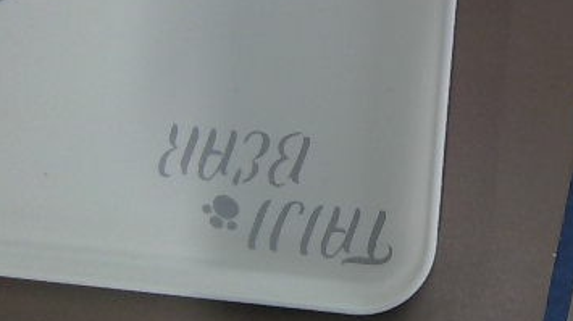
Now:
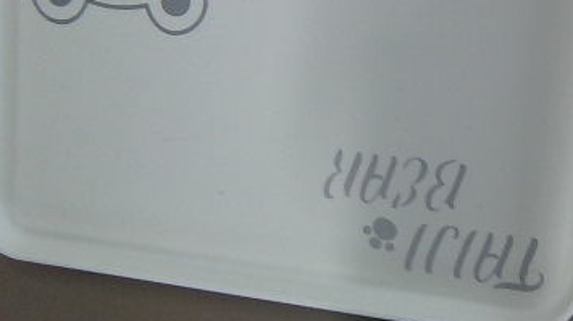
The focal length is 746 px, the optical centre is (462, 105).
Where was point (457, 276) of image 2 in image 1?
[303, 253]
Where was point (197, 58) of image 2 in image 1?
[13, 28]
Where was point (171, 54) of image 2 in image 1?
out of view
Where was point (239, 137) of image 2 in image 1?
[64, 113]
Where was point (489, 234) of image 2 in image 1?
[336, 208]
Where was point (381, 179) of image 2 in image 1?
[221, 155]
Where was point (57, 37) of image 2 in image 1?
out of view
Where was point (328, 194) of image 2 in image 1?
[164, 172]
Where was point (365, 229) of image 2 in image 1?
[205, 208]
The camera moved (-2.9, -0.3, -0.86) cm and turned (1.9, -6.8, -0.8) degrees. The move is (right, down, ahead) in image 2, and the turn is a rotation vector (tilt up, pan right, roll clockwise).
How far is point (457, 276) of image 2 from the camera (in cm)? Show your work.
In image 1: (303, 253)
Lens distortion: small
Without the rotation = (303, 253) rotated by (-1.9, 6.8, 0.8) degrees = (391, 274)
Parallax in x = 391 - 457 = -66 px
Pixels from centre = 391 - 462 = -71 px
Depth = (focal length × move right - pixels from centre × move ahead) / parallax = (746 × (-2.9) - (-71) × (-0.86)) / (-66) = (-2163.4 - 61.06) / (-66) = -2224.46 / (-66) = 33.7 cm
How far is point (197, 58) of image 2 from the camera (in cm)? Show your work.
In image 1: (13, 28)
Lens distortion: small
Without the rotation = (13, 28) rotated by (-1.9, 6.8, 0.8) degrees = (128, 52)
Parallax in x = 128 - 197 = -69 px
Pixels from centre = 128 - 462 = -334 px
Depth = (focal length × move right - pixels from centre × move ahead) / parallax = (746 × (-2.9) - (-334) × (-0.86)) / (-69) = (-2163.4 - 287.24) / (-69) = -2450.64 / (-69) = 35.5 cm
